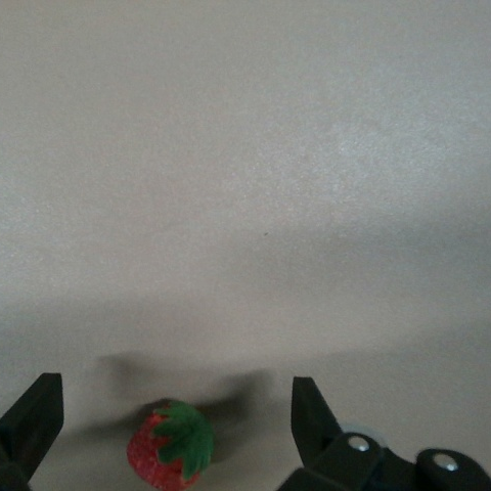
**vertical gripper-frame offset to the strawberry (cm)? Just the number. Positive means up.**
-0.9

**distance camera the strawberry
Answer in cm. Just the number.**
14.4

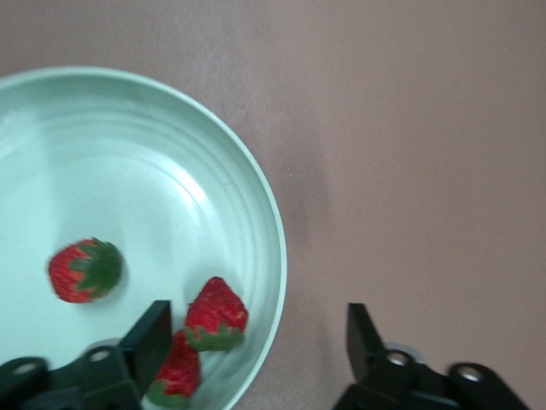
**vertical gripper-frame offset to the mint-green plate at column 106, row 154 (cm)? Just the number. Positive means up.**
+8.0

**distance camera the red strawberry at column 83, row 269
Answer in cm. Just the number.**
16.5

